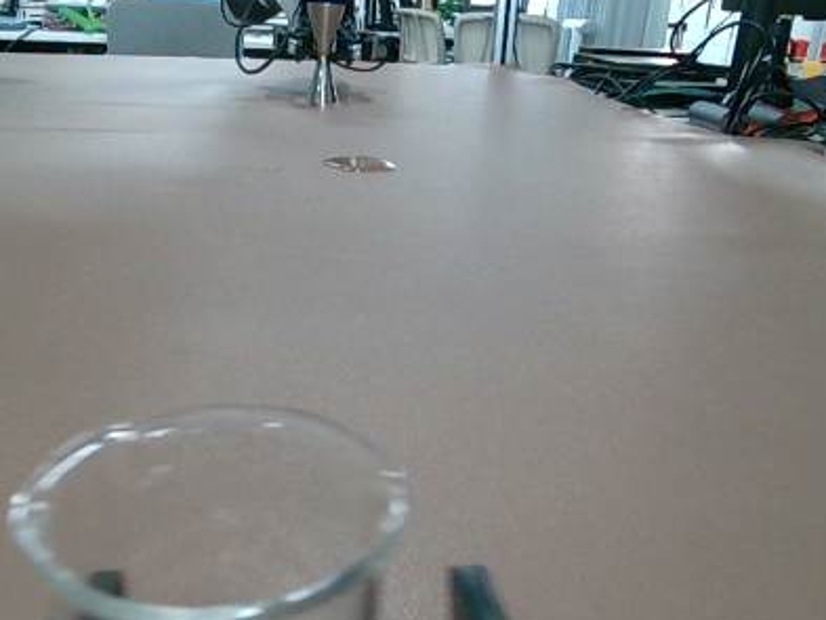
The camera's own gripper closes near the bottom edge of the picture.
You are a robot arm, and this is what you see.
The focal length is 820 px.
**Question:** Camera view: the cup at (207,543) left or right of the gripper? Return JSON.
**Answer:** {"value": "left"}

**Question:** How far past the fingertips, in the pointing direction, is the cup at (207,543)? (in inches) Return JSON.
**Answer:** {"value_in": 1.2}

